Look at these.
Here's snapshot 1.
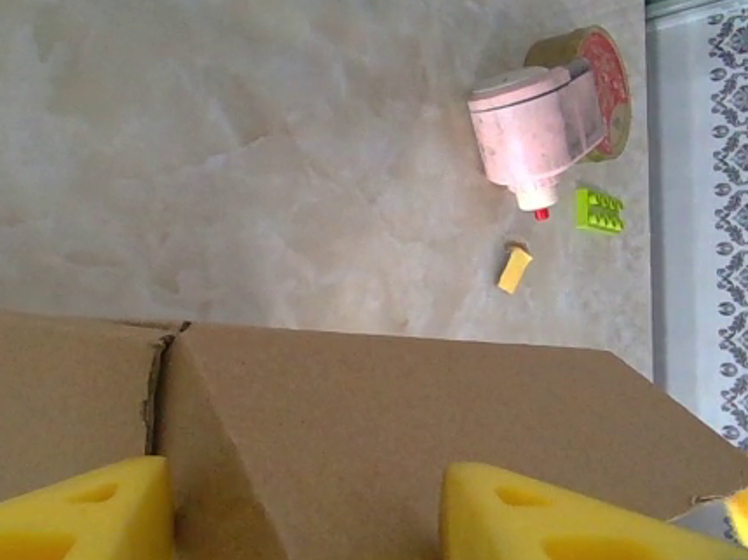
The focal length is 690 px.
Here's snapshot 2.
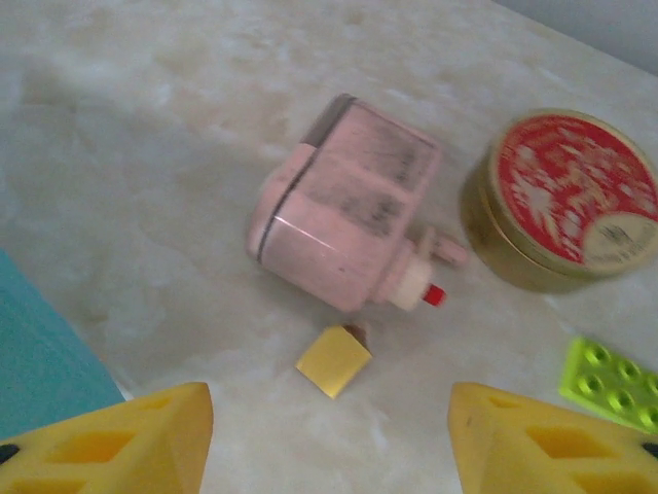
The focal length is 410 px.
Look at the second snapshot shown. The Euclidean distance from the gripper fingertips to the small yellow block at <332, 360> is 99mm.
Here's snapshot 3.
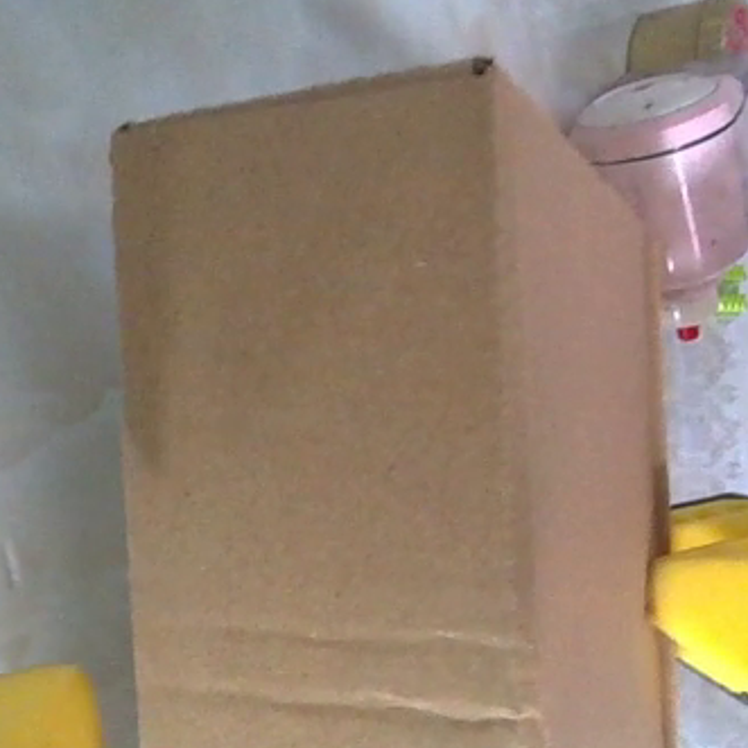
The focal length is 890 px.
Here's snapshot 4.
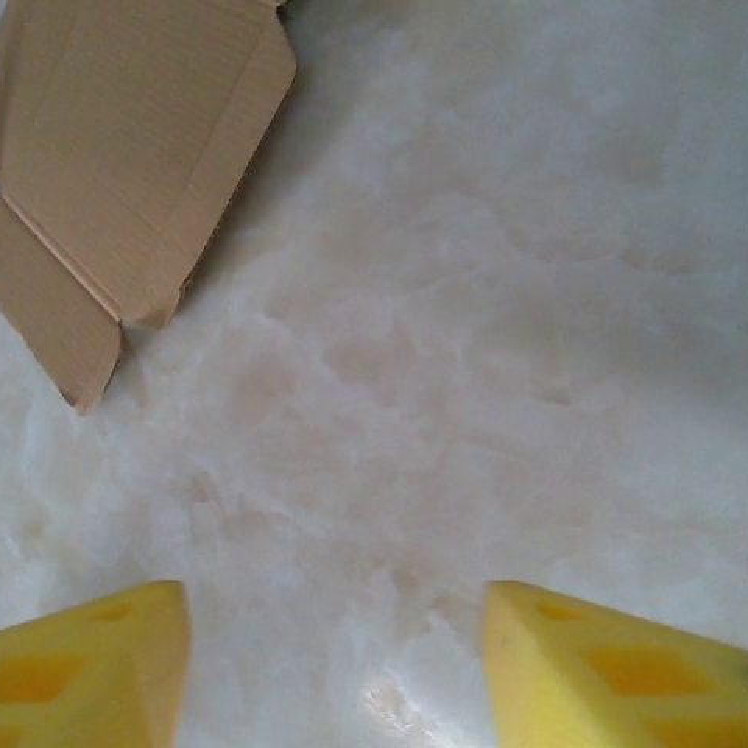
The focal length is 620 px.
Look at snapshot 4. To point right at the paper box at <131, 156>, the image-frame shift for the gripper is up.
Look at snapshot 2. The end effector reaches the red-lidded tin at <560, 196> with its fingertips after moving 117mm right, 9mm up and 126mm forward.
